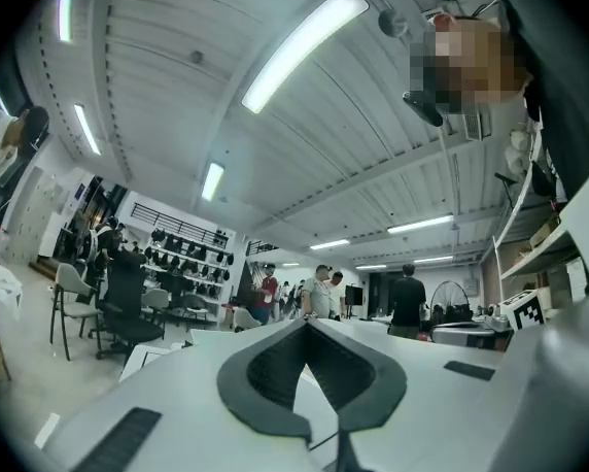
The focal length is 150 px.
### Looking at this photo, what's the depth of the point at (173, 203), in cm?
347.9

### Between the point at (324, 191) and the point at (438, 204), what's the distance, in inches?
85.0

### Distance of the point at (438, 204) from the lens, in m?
2.189

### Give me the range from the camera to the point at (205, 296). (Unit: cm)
309.7

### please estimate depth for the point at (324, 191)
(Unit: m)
2.603

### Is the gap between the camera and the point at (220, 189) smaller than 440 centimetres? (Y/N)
Y

